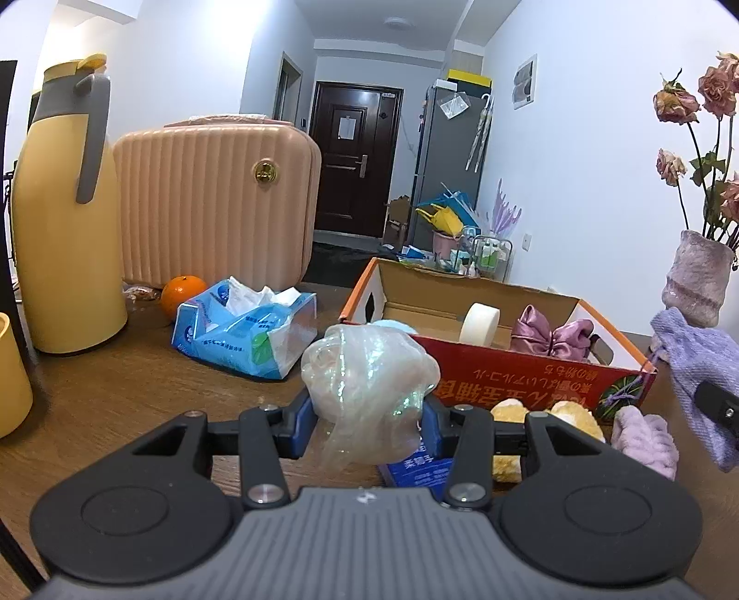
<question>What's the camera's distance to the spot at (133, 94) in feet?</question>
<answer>6.8 feet</answer>
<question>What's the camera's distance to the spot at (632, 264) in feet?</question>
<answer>2.8 feet</answer>
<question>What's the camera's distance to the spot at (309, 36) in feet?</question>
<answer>10.5 feet</answer>
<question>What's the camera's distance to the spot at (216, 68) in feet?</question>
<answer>6.7 feet</answer>
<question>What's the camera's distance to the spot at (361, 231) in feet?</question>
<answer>15.5 feet</answer>
